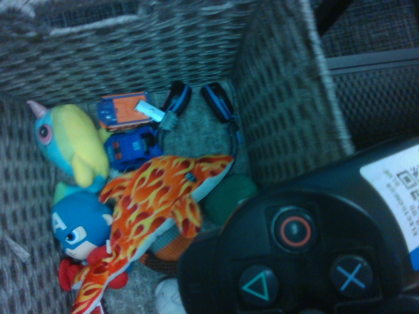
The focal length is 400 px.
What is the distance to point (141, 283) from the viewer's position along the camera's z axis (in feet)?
1.09
